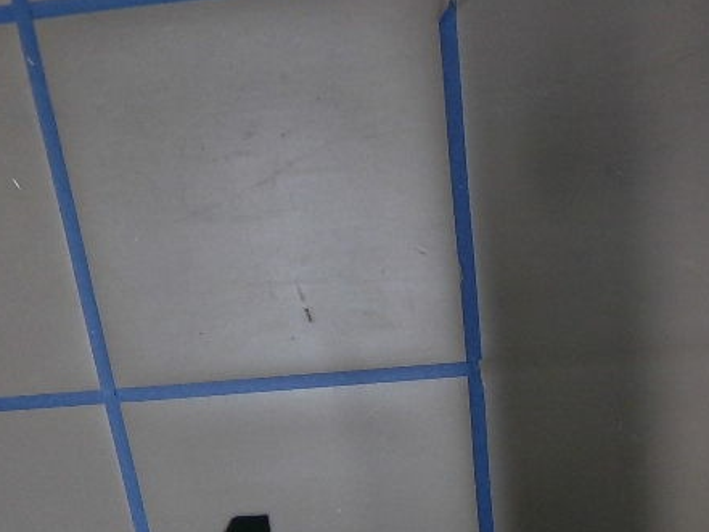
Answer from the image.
Is the camera closer to the spot at pixel <319, 436> than to the spot at pixel <684, 203>?
Answer:
nope
The spot at pixel <148, 402> farther than the spot at pixel <690, 129> by? Tell me briefly.
Answer:
About 9.0 centimeters.
For this image, is the spot at pixel <460, 212> less than 72 centimeters away from the camera?
Answer:
yep
What's the z-distance of the spot at pixel <333, 487> from the camera? Tell me briefly.
Answer:
Looks like 51.1 centimeters.
Distance of the spot at pixel <690, 129> relative to the spot at pixel <460, 212>? Tell me briefly.
Answer:
Close to 14.2 centimeters.
Give an estimate of the distance between the spot at pixel <333, 487> and the spot at pixel <319, 436>. Tell me briefly.
Answer:
About 4.0 centimeters.
Check whether the distance from the camera to the spot at pixel <460, 219> exceeds 30 centimeters.
Answer:
yep
What's the length of the vector from the spot at pixel <460, 219> to the spot at pixel <148, 402>? Tell me briefly.
Answer:
roughly 24.0 centimeters
